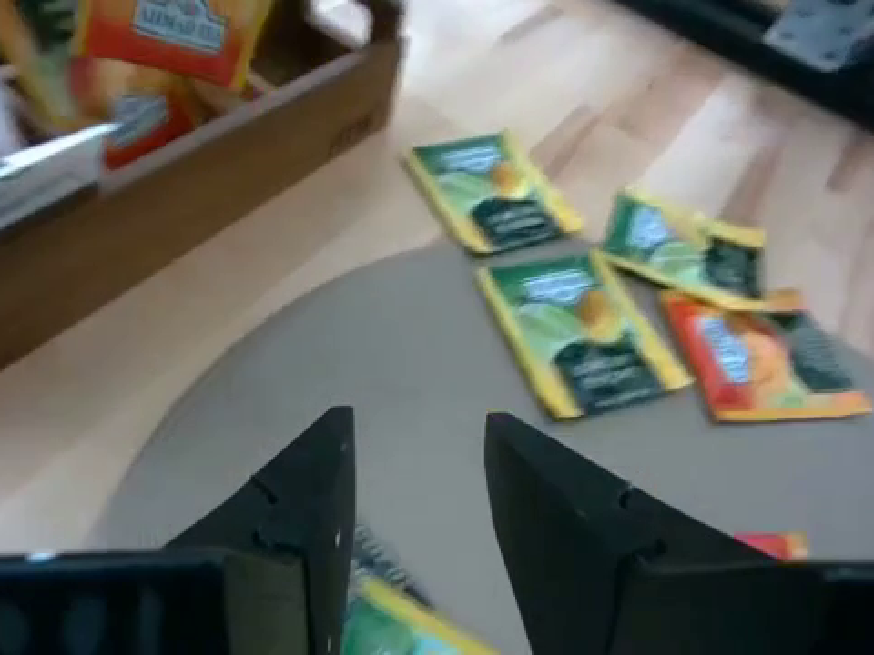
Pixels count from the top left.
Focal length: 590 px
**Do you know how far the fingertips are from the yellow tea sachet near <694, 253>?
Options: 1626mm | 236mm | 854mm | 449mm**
236mm

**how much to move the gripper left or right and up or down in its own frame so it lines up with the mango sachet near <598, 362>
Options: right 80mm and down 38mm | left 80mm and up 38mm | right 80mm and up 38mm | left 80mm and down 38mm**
right 80mm and down 38mm

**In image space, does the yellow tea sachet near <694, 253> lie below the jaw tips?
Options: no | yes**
no

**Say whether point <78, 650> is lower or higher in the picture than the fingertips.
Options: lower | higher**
lower

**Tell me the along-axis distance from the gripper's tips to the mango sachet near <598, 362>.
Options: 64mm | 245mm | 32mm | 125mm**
125mm

